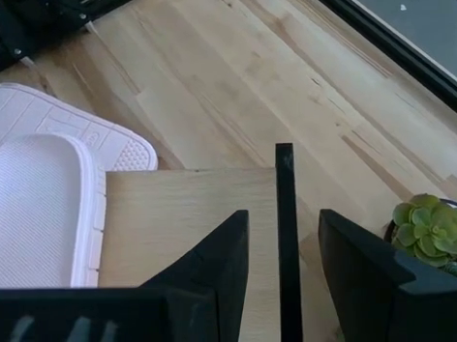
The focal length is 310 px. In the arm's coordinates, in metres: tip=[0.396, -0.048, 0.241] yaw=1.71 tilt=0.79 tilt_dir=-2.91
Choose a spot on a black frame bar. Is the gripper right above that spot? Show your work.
Black frame bar: pixel (286, 226)
Where the gripper would land: (288, 253)
Gap right in the picture ~ -0.001 m
Gap up in the picture ~ 0.015 m
Picture right, in the arm's axes = (cos(yaw), sin(yaw)) = (cos(1.71), sin(1.71)) = (-0.139, 0.990)
Picture up, in the arm's axes = (-sin(yaw), cos(yaw)) = (-0.990, -0.139)
Move = gap right * picture right + gap up * picture up = -0.001 * (-0.139, 0.990) + 0.015 * (-0.990, -0.139) = (-0.015, -0.003) m
Target = tip + move = (0.396, -0.048) + (-0.015, -0.003) = (0.381, -0.051) m
Length of the move = sqrt((-0.015)**2 + (-0.003)**2) = 0.015 m
Lined up (within 0.02 m)? 0.015 < 0.02, so yes
